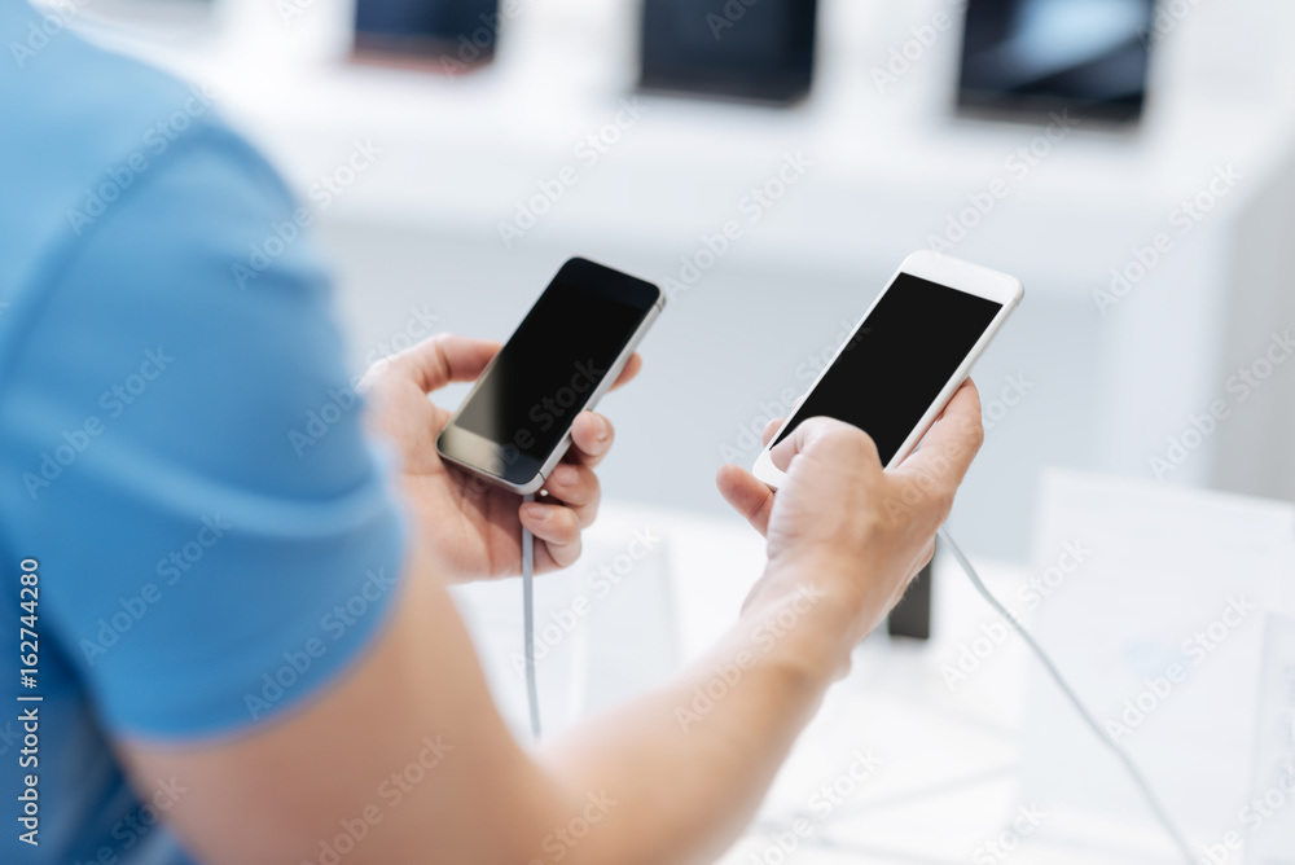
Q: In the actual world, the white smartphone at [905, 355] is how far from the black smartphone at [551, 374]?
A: 6.0 inches.
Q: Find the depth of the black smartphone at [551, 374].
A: 33.6 inches.
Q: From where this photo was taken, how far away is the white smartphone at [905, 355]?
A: 32.4 inches.
